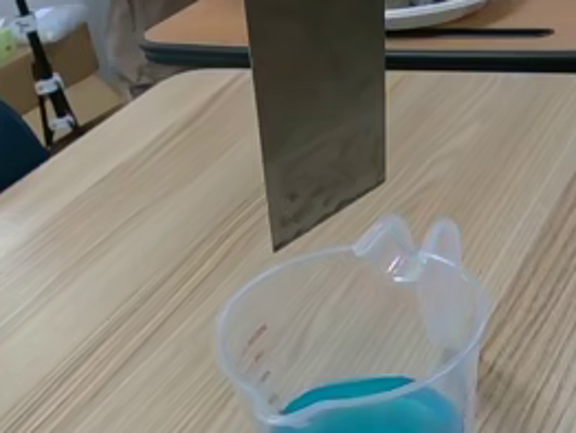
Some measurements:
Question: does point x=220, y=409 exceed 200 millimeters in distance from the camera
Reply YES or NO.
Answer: YES

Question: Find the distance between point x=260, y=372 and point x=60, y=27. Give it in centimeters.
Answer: approx 219.1 centimeters

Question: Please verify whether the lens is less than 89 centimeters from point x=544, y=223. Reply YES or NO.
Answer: YES

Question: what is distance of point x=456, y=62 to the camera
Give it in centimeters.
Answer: It's 72.5 centimeters away.

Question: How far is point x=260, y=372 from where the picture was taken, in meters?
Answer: That's 0.323 meters.

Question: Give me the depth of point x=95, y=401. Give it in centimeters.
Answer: It's roughly 41.8 centimeters from the lens.

